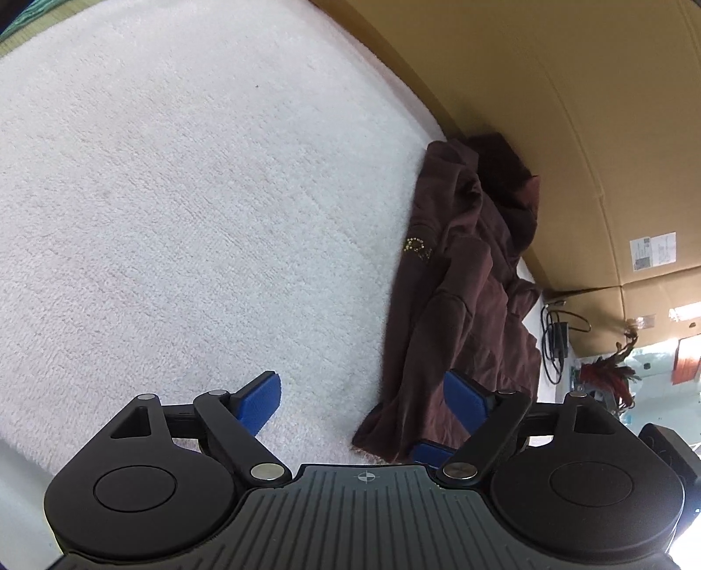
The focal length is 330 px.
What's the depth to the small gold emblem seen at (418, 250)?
Its depth is about 0.268 meters.

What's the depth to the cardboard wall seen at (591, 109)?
Its depth is about 0.258 meters.

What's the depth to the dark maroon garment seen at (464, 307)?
Its depth is about 0.219 meters.

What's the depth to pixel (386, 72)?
Its depth is about 0.320 meters.

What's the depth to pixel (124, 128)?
Its depth is about 0.124 meters.

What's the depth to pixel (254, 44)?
Its depth is about 0.197 meters.

